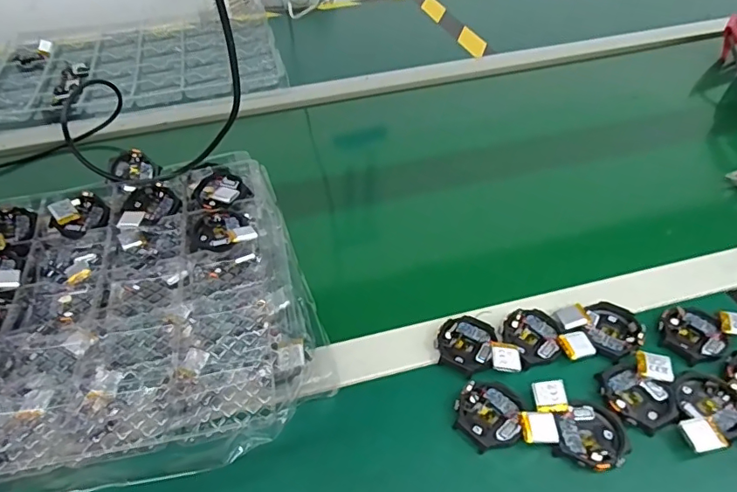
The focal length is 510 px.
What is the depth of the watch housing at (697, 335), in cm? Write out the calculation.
Edges: (659, 338), (728, 338)
Real size ≈ 5.6 cm
Apparent size = 728 - 659 = 69 px
Depth = focal length * real size / apparent size = 510 * 5.6 / 69 = 41.4 cm
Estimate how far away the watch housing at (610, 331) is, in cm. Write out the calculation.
Edges: (584, 330), (644, 330)
Real size ≈ 4.9 cm
Apparent size = 644 - 584 = 60 px
Depth = focal length * real size / apparent size = 510 * 4.9 / 60 = 41.6 cm
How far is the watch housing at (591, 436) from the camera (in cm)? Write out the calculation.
Edges: (553, 448), (630, 448)
Real size ≈ 5.4 cm
Apparent size = 630 - 553 = 77 px
Depth = focal length * real size / apparent size = 510 * 5.4 / 77 = 35.8 cm
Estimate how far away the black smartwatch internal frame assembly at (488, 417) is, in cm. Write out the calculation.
Edges: (484, 381), (484, 452)
Real size ≈ 5.2 cm
Apparent size = 452 - 381 = 71 px
Depth = focal length * real size / apparent size = 510 * 5.2 / 71 = 37.4 cm
